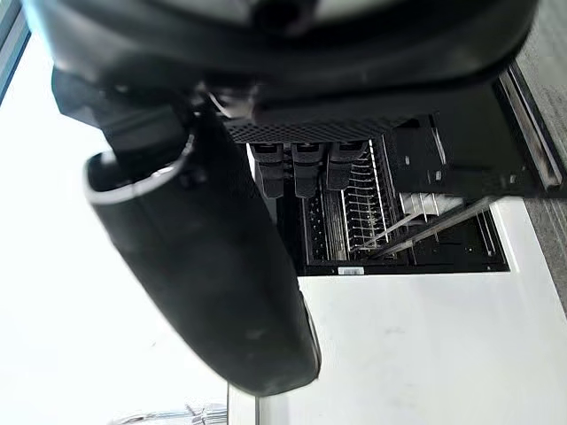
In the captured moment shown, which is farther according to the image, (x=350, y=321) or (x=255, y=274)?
(x=350, y=321)

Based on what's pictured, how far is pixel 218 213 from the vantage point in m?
0.06

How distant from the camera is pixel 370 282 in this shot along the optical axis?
609 millimetres

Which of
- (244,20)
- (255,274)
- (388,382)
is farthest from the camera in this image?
(388,382)

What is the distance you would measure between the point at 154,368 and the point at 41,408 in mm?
248

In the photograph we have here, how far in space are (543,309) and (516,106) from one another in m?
0.56

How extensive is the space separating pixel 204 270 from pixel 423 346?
0.65 meters

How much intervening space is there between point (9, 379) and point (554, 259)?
4.397ft

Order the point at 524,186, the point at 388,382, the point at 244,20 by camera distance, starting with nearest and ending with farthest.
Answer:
the point at 244,20, the point at 524,186, the point at 388,382

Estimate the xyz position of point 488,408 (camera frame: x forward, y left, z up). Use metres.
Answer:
(0.545, -0.417, -0.398)

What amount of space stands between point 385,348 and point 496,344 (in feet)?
0.90

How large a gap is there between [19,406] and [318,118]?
887mm

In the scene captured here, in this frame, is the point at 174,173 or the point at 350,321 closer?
the point at 174,173

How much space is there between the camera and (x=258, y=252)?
0.07m

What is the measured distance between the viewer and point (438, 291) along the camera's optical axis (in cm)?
62.6

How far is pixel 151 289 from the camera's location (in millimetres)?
62

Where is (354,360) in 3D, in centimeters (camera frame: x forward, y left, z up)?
(53.6, -13.4, -28.8)

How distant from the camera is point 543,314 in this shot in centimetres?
64.7

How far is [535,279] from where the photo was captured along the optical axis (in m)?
0.68

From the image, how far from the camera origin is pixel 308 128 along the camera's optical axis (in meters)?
0.08

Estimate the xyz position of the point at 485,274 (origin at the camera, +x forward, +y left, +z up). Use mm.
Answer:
(664, -492, -144)

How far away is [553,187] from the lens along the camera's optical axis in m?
0.35

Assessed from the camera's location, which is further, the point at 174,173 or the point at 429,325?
the point at 429,325
